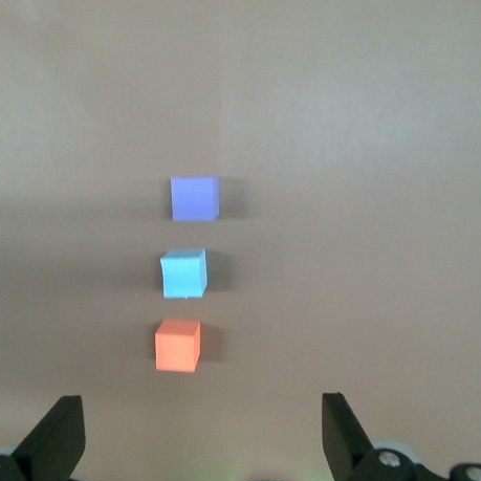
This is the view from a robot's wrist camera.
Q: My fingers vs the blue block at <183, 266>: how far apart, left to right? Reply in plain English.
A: Approximately 5.3 cm left.
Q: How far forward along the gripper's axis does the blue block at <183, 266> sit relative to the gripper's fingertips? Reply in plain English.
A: Approx. 43.6 cm.
